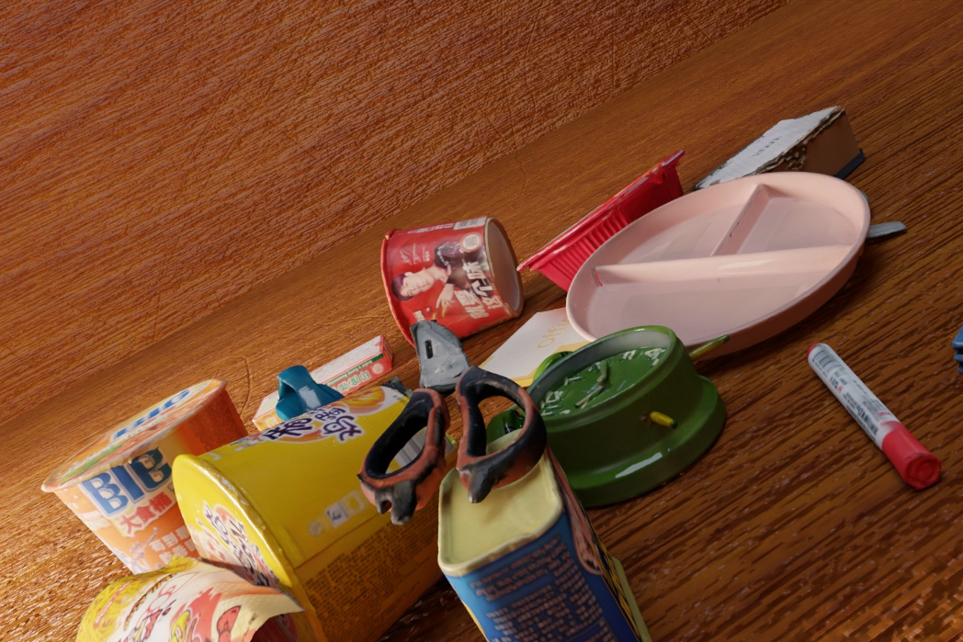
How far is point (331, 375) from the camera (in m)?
0.93
